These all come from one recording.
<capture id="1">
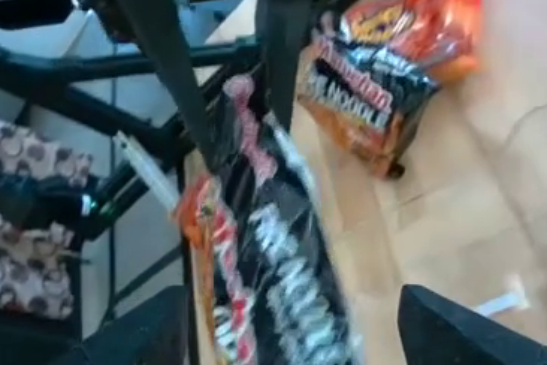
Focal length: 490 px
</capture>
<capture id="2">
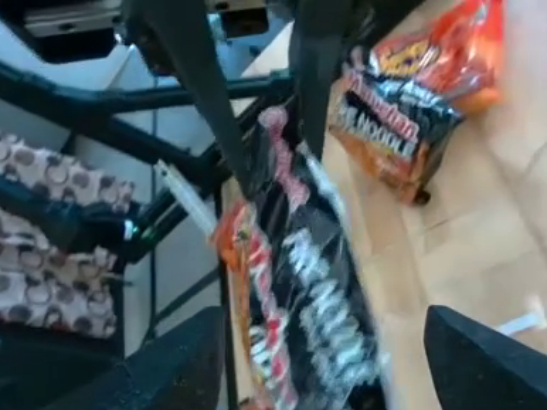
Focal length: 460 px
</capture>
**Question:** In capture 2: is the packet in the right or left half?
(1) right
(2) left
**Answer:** 1

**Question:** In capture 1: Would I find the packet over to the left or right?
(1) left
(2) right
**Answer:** 2

